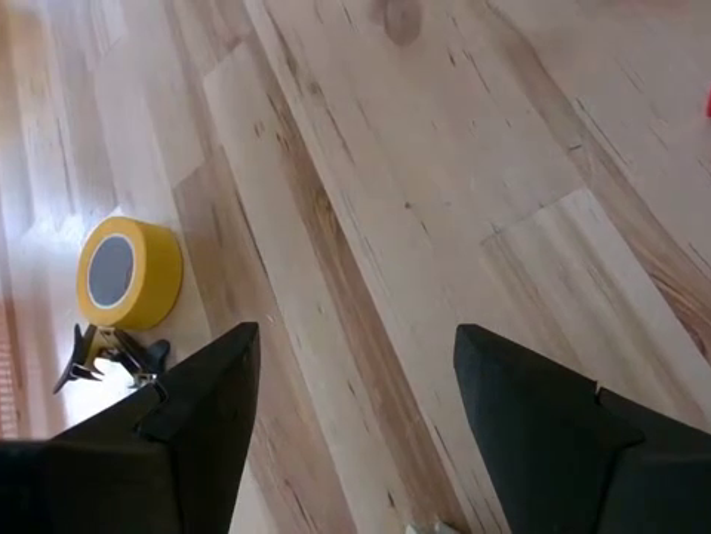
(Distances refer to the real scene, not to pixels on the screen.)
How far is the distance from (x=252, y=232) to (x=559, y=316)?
0.144m

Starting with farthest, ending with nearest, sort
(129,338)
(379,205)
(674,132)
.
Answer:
(129,338)
(379,205)
(674,132)

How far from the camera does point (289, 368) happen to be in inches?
8.48

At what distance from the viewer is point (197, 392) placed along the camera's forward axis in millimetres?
71

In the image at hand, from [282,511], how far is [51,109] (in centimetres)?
34.5

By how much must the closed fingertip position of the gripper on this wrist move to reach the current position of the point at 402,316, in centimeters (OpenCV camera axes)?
(1.7, 0.0, 8.4)

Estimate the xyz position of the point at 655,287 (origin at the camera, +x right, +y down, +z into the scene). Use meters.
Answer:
(0.093, 0.006, 0.157)

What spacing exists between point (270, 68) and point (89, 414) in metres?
0.228

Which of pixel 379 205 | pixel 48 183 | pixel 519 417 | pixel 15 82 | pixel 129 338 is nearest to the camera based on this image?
pixel 519 417

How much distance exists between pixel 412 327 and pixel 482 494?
0.064m

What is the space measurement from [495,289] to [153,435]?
14.3 centimetres

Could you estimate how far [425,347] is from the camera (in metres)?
0.188

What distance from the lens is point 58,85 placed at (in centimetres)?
35.6

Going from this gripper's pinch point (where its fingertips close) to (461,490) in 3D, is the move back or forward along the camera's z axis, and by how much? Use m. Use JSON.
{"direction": "forward", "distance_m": 0.063}

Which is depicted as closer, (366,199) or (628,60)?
(628,60)

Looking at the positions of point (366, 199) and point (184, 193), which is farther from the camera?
point (184, 193)

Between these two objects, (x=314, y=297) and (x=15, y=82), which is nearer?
(x=314, y=297)

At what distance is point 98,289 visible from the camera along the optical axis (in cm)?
25.3

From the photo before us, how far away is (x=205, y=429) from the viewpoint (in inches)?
2.72

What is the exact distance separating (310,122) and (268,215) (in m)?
0.049

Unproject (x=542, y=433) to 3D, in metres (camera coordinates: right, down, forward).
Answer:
(0.028, 0.025, 0.075)

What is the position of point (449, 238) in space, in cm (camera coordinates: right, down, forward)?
(3.6, -1.1, 19.0)

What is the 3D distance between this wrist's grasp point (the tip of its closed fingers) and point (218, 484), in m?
0.044

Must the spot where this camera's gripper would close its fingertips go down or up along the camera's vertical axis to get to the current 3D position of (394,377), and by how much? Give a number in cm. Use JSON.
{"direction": "down", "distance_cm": 2.3}

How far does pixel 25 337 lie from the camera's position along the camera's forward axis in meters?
0.325

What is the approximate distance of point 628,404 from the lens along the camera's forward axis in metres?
0.072

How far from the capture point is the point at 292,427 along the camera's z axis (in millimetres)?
209
